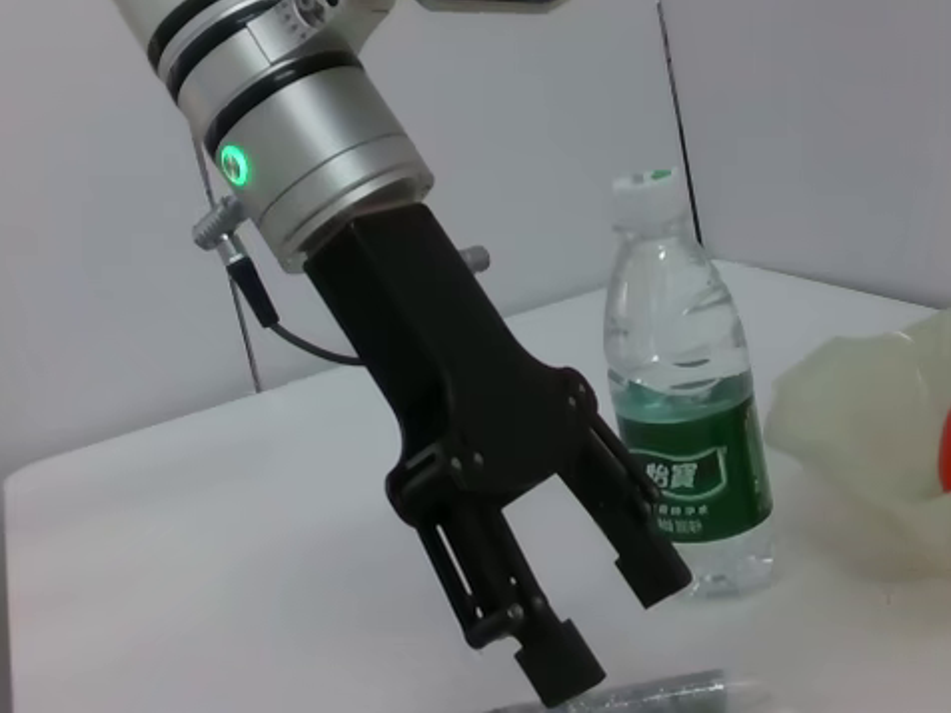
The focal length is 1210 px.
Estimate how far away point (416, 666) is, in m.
0.503
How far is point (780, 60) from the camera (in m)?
0.903
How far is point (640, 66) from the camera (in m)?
1.025
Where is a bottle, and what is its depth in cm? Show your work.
Position in the image: (682, 384)
Endpoints: (646, 175), (716, 594)
Size in pixels = sqrt((716 - 646)**2 + (594 - 175)**2) = 425 px
Real size ~ 17.8 cm
Depth = focal length * real size / size in pixels = 1210 * 17.8 / 425 = 50.7 cm
